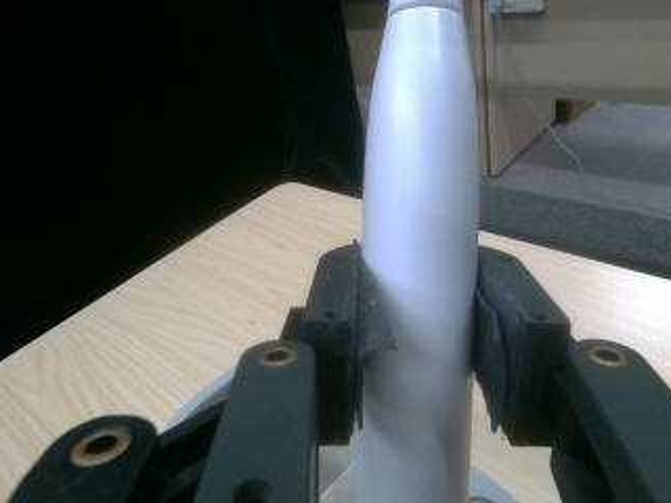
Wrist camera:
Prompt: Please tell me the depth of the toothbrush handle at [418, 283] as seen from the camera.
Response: 8.6 cm

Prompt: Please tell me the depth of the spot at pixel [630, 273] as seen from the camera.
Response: 35.4 cm

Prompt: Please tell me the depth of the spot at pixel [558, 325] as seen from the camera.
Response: 6.9 cm

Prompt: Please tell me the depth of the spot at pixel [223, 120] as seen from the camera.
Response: 94.9 cm

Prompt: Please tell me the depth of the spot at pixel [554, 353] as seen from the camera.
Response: 7.0 cm

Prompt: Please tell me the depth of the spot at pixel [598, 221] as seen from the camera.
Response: 141.9 cm

